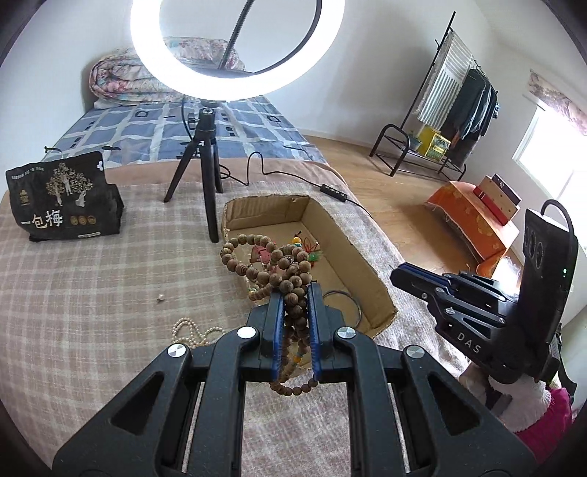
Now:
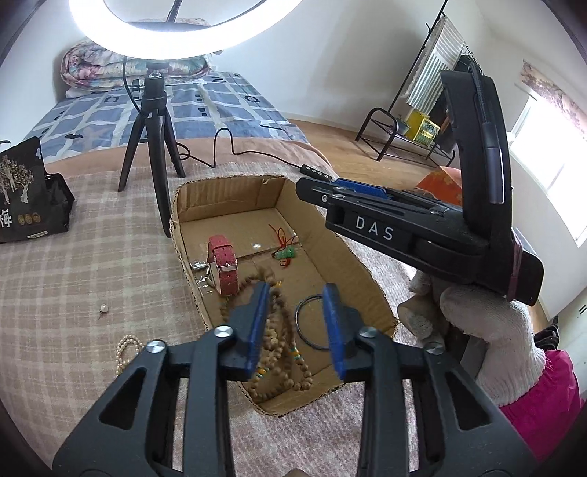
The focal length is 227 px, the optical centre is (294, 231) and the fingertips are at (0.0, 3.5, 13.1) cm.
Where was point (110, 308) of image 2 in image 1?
[167, 297]
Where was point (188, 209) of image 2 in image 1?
[231, 220]
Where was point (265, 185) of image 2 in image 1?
[294, 203]
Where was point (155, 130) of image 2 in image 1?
[206, 156]
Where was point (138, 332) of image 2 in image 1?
[191, 316]
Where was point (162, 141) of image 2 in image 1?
[212, 165]
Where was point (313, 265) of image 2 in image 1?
[331, 268]
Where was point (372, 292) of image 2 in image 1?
[378, 287]
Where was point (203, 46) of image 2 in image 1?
[248, 91]
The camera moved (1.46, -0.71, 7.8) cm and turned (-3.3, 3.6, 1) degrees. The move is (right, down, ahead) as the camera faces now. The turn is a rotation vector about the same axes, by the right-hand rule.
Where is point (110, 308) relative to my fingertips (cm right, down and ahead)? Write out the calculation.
In image 1: (167, 297)
Lens distortion: too large to triangulate
Estimated depth ≈ 17.3 cm
Right of the camera ≈ -19.7 cm
Down from the camera ≈ 8.3 cm
Offset = (right, down, depth) − fingertips = (-19.7, 8.3, 17.3) − (0.0, 3.5, 13.1) = (-19.7, 4.8, 4.2) cm
Between the fingers? no
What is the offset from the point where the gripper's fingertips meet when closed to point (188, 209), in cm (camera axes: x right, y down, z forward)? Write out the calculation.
In image 1: (231, 220)
Lens distortion: too large to triangulate
Estimated depth ≈ 27.6 cm
Right of the camera ≈ -14.1 cm
Down from the camera ≈ -2.9 cm
Offset = (right, down, depth) − fingertips = (-14.1, -2.9, 27.6) − (0.0, 3.5, 13.1) = (-14.1, -6.4, 14.5) cm
Between the fingers? no
